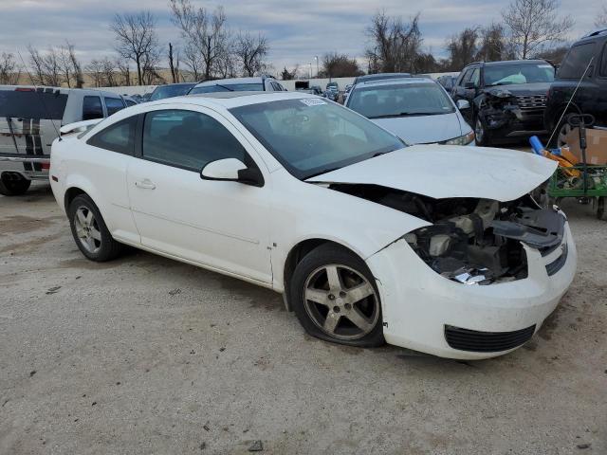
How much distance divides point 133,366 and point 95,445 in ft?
2.29

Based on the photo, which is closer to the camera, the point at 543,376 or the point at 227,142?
the point at 543,376

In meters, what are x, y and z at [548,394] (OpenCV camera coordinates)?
(1.27, 0.87, 2.64)

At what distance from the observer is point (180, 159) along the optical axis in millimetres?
3961

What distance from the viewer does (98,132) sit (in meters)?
4.70

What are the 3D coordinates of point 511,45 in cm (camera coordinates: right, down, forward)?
(1688, -1480, 4138)

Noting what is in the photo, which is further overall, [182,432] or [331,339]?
[331,339]

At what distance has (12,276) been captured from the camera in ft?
15.9

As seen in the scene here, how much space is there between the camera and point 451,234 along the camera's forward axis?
295 centimetres

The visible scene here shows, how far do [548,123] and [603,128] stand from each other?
212 cm

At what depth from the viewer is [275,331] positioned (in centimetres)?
349

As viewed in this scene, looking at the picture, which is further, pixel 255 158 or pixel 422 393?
pixel 255 158

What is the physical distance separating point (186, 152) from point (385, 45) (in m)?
62.4

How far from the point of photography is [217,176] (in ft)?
11.0

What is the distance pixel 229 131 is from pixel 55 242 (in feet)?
11.0

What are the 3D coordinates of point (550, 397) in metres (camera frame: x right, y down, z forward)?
(1.27, 0.87, 2.62)

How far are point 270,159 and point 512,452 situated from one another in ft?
7.17

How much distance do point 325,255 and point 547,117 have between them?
21.5 ft

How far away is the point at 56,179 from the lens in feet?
16.7

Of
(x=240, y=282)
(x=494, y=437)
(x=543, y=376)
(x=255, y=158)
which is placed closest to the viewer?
(x=494, y=437)

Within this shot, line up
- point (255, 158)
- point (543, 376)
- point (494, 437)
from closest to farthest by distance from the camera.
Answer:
point (494, 437)
point (543, 376)
point (255, 158)

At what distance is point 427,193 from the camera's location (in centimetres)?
279

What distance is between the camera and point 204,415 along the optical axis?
2662mm
